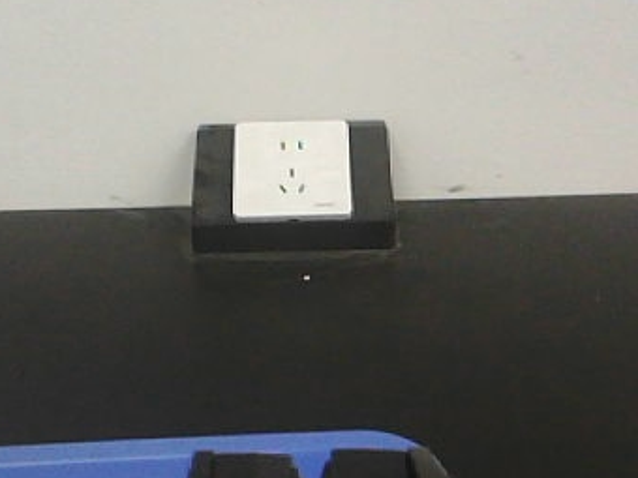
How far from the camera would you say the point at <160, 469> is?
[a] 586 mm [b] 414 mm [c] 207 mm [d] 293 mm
[b] 414 mm
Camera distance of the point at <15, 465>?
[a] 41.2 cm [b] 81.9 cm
[a] 41.2 cm
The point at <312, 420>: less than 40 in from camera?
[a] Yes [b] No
[a] Yes
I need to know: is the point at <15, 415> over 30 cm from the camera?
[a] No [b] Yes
[b] Yes
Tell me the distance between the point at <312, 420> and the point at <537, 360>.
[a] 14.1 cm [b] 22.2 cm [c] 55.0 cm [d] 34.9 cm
[a] 14.1 cm
